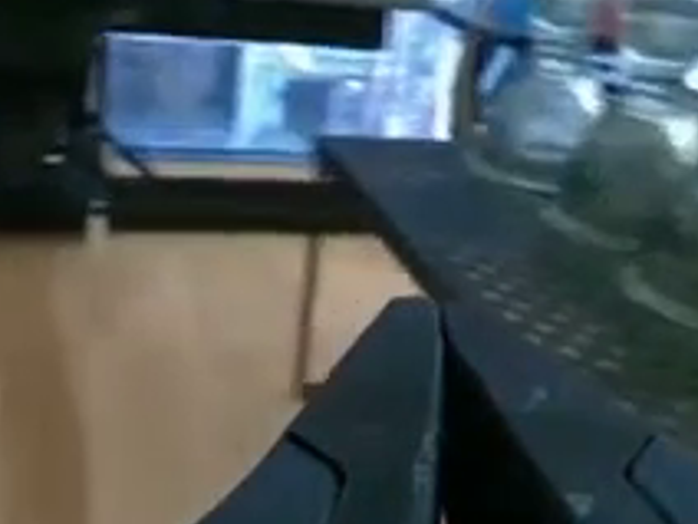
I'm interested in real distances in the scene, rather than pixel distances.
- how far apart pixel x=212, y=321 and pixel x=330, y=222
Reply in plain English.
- Measured point to point, pixel x=212, y=321 and pixel x=330, y=222 are 7.6 in apart.
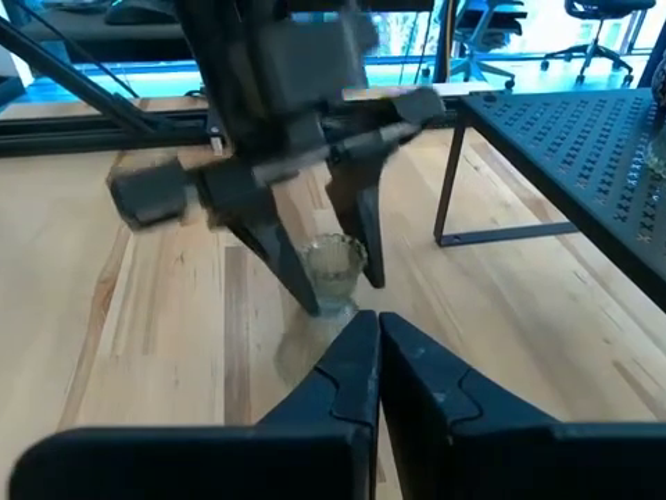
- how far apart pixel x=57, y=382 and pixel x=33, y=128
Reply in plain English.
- Measured point to point, pixel x=57, y=382 and pixel x=33, y=128 are 16.4 in apart.
